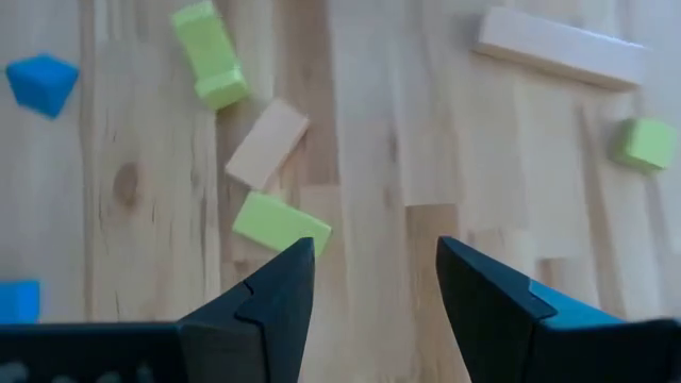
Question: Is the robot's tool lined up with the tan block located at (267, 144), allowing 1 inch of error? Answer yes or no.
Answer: no

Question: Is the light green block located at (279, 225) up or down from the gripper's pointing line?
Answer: down

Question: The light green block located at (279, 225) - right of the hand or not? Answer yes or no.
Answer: no

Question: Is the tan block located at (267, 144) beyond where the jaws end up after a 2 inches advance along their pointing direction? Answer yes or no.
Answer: yes

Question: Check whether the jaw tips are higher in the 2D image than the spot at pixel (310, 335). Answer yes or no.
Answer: yes

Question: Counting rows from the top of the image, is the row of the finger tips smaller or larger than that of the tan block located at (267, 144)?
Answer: larger

